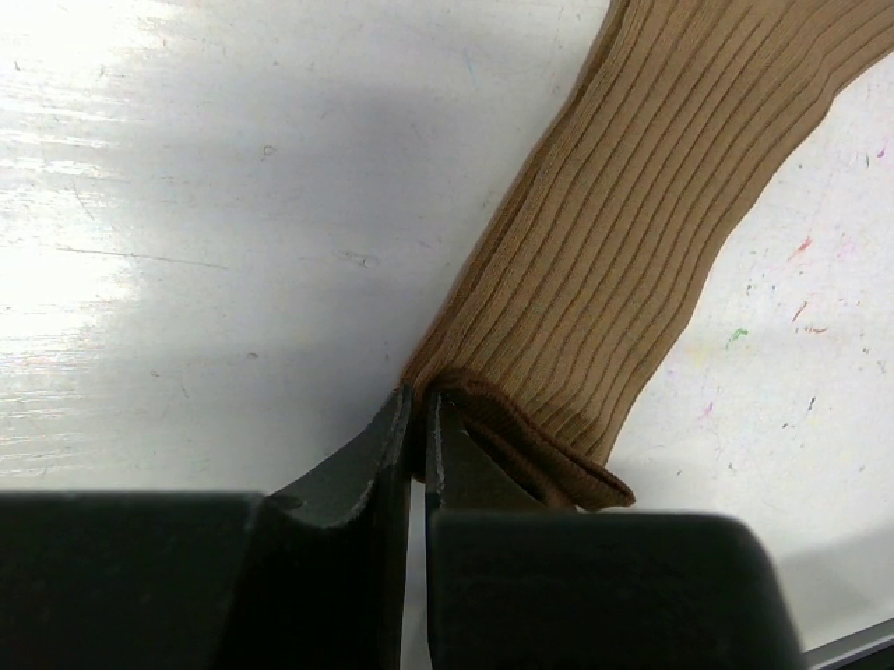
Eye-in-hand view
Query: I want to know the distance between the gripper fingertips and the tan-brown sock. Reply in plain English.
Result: Straight-line range from the fingertips to the tan-brown sock: 4.5 inches.
